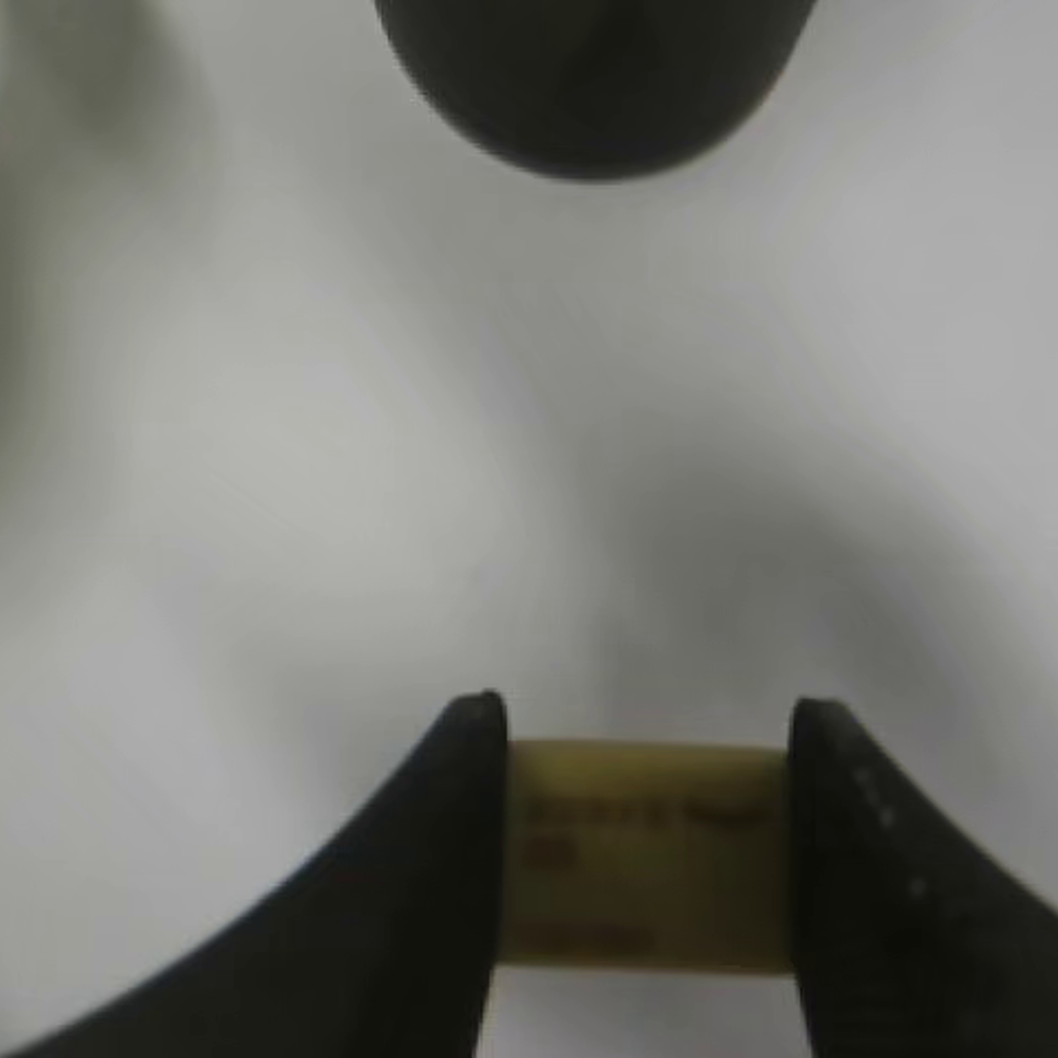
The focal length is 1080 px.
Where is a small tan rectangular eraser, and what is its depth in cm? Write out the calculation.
Pixel: (649, 856)
Edges: (505, 852), (784, 862)
Apparent size = sqrt((784 - 505)**2 + (862 - 852)**2) = 279 px
Physical size ~ 2.8 cm
Depth = focal length * physical size / apparent size = 1080 * 2.8 / 279 = 10.8 cm
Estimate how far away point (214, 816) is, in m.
0.180
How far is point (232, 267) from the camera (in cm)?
17.7
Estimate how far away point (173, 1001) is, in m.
0.066
